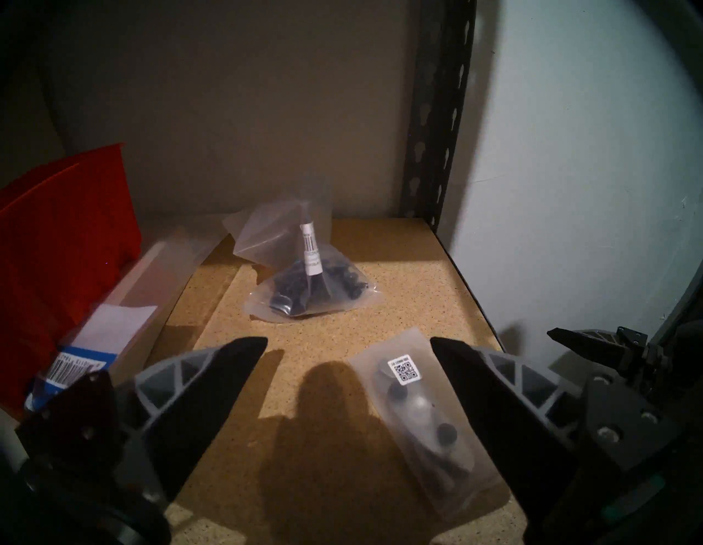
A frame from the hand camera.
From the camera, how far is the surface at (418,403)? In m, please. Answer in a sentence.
In camera coordinates, the surface at (418,403) has a depth of 0.133 m.

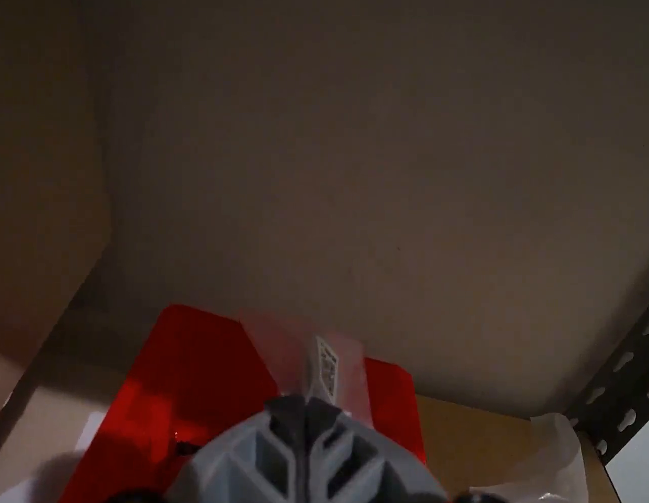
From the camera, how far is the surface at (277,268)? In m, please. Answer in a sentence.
In camera coordinates, the surface at (277,268) has a depth of 0.344 m.

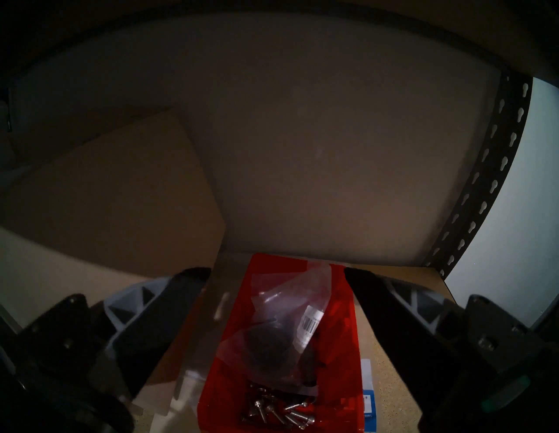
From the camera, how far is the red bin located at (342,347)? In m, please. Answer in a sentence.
In camera coordinates, the red bin located at (342,347) has a depth of 0.165 m.

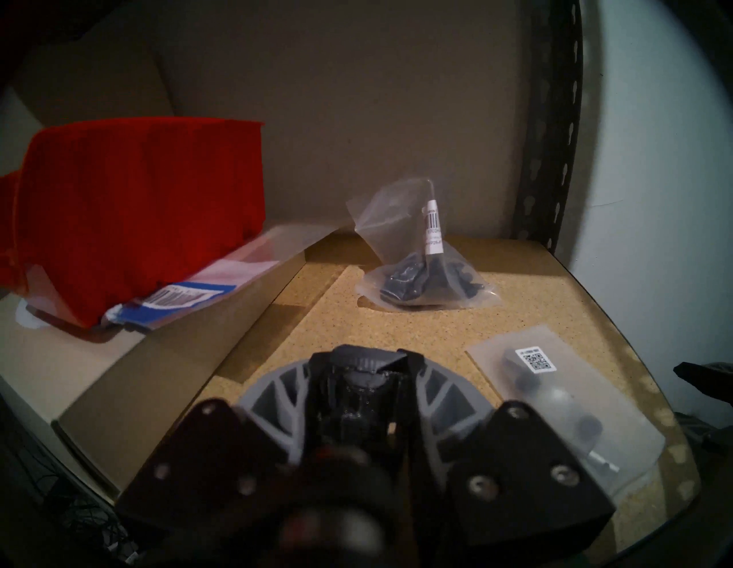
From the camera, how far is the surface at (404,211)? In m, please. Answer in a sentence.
In camera coordinates, the surface at (404,211) has a depth of 0.171 m.

